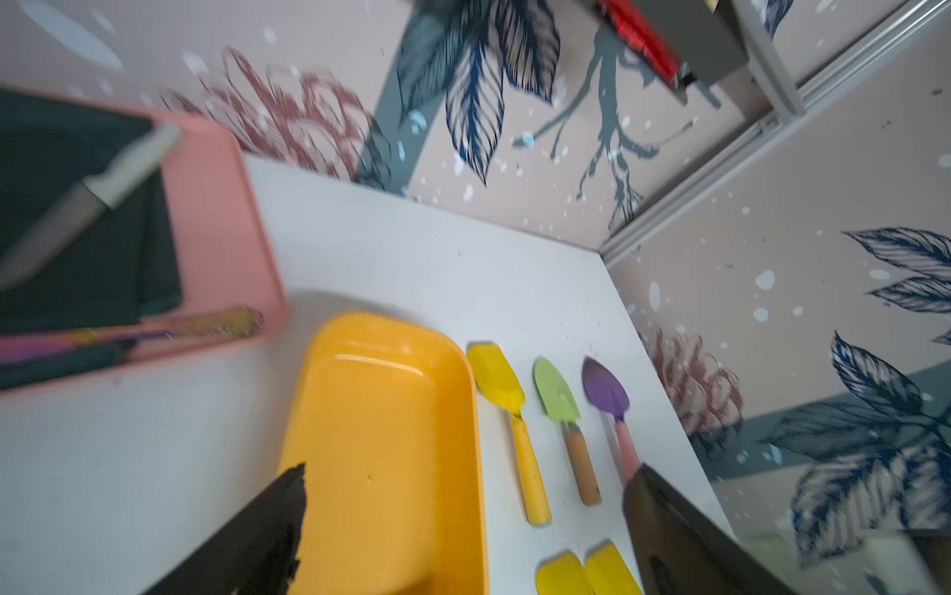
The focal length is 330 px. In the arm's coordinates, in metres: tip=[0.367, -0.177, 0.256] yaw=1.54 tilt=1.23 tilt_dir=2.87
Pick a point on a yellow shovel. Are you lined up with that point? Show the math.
Yellow shovel: at (497, 381)
Where the gripper would land if lowered straight down: (293, 544)
Offset right in the picture ≈ 0.182 m
Offset up in the picture ≈ 0.159 m
Picture right, in the arm's axes = (cos(yaw), sin(yaw)) = (cos(1.54), sin(1.54)) = (0.031, 1.000)
Picture up, in the arm's axes = (-sin(yaw), cos(yaw)) = (-1.000, 0.031)
Move = offset right · picture right + offset up · picture up = 0.182 · (0.031, 1.000) + 0.159 · (-1.000, 0.031) = (-0.153, 0.187) m
New position = tip + move = (0.367, -0.177) + (-0.153, 0.187) = (0.214, 0.010) m
Length of the move = √((-0.153)² + 0.187²) = 0.242 m
Lined up (within 0.02 m)? 0.242 ≥ 0.02, so no
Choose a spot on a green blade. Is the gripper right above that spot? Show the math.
Green blade: at (550, 383)
Where the gripper would land if lowered straight down: (293, 544)
Offset right in the picture ≈ 0.295 m
Offset up in the picture ≈ 0.192 m
Picture right, in the arm's axes = (cos(yaw), sin(yaw)) = (cos(1.54), sin(1.54)) = (0.031, 1.000)
Picture up, in the arm's axes = (-sin(yaw), cos(yaw)) = (-1.000, 0.031)
Move = offset right · picture right + offset up · picture up = 0.295 · (0.031, 1.000) + 0.192 · (-1.000, 0.031) = (-0.183, 0.301) m
New position = tip + move = (0.367, -0.177) + (-0.183, 0.301) = (0.184, 0.124) m
Length of the move = √((-0.183)² + 0.301²) = 0.352 m
Lined up (within 0.02 m)? 0.352 ≥ 0.02, so no
